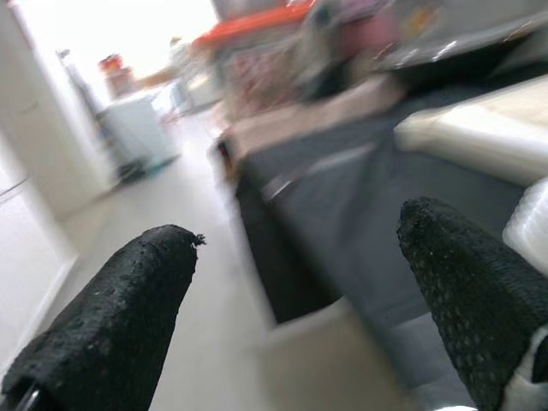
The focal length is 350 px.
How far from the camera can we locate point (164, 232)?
3.50 inches

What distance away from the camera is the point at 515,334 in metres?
0.06

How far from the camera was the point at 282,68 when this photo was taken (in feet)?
3.40

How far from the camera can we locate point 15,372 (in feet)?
0.18

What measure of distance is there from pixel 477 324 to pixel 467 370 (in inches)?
0.43

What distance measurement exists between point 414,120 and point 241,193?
40.8 cm

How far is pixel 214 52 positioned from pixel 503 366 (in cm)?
107.8

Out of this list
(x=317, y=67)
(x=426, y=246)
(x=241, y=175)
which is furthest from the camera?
(x=317, y=67)

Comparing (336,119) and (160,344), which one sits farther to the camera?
(336,119)

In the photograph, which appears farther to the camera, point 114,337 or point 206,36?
point 206,36

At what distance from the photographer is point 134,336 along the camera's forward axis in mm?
66

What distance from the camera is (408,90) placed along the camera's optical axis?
89.5cm

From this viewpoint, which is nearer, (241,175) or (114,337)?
(114,337)

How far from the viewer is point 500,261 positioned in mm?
67

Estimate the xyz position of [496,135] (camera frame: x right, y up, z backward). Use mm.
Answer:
(264, 84, -421)

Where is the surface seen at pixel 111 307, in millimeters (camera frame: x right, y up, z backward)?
(-30, -18, -63)

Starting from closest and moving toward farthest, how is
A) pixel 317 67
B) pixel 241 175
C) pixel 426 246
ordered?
pixel 426 246 → pixel 241 175 → pixel 317 67

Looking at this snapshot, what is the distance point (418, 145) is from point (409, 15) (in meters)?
0.53

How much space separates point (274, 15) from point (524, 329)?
42.73 inches

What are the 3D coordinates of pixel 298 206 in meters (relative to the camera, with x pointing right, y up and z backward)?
(0.026, -0.002, -0.434)

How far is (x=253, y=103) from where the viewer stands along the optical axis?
1.05m

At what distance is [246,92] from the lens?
1041 millimetres

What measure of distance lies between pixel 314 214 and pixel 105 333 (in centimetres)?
35.1
